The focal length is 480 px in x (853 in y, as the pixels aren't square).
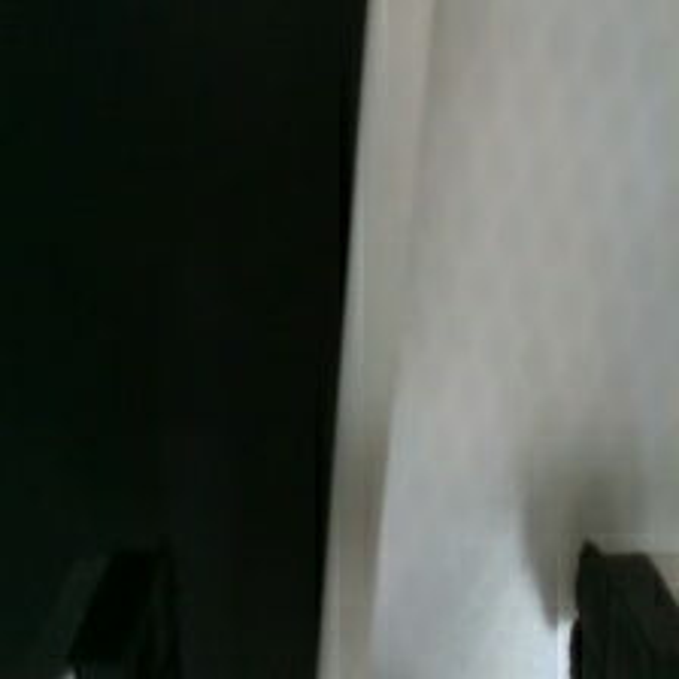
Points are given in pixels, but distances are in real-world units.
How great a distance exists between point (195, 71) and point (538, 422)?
0.072 meters

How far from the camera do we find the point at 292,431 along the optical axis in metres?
0.095

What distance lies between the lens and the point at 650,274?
8.3 centimetres

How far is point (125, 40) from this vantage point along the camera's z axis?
0.277 feet

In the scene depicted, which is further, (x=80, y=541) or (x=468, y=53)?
(x=80, y=541)

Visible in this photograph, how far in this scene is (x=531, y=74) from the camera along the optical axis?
0.079 m

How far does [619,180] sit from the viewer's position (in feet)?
0.266

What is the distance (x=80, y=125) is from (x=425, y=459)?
73 millimetres

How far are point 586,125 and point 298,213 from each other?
50mm

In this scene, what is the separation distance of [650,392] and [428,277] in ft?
0.136

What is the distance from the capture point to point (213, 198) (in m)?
0.088

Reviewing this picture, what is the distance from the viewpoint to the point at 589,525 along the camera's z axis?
0.091 m

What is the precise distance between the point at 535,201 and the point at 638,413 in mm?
30

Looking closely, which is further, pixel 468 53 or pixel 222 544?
pixel 222 544

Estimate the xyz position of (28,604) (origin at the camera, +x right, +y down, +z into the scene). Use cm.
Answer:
(-7.0, 3.4, 10.5)

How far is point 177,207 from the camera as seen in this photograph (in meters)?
0.089

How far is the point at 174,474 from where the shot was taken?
98 millimetres

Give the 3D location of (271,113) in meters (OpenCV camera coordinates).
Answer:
(-0.013, -0.022, 0.085)

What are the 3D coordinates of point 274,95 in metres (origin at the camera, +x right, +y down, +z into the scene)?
(-0.012, -0.024, 0.084)

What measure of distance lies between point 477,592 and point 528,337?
0.031 m
